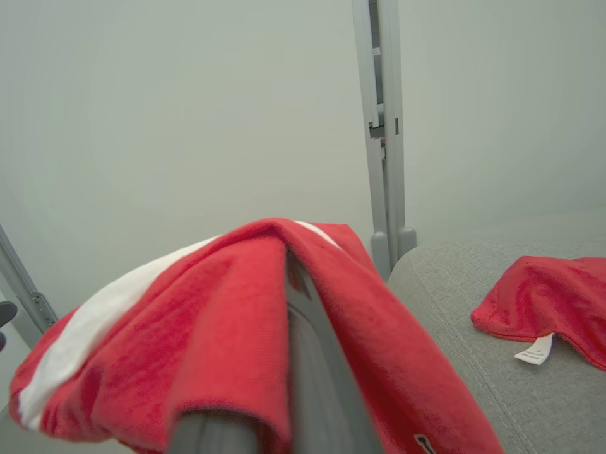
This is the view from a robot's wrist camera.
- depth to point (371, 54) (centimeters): 62.0
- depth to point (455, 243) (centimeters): 46.2
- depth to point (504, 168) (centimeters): 71.9
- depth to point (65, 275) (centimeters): 75.3
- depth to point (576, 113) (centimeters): 67.9
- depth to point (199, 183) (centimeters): 68.8
